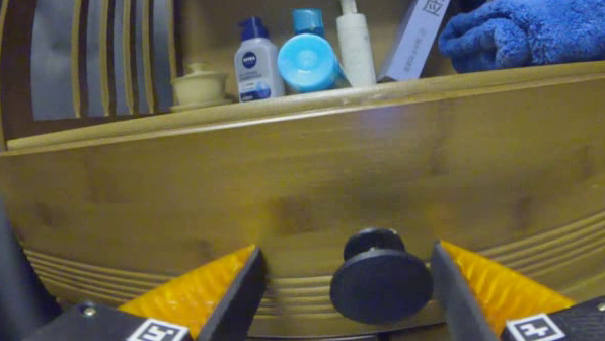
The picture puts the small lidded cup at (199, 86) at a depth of 412 millimetres.
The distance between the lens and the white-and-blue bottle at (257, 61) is 404 millimetres.
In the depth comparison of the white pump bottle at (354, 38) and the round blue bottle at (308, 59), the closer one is the round blue bottle.
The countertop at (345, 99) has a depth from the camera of 145 millimetres.
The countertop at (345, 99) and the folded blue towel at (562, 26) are 140 millimetres apart.
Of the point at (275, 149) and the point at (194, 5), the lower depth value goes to the point at (275, 149).
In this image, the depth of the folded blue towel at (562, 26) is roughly 128 millimetres.
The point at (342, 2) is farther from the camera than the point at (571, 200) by 278 millimetres.
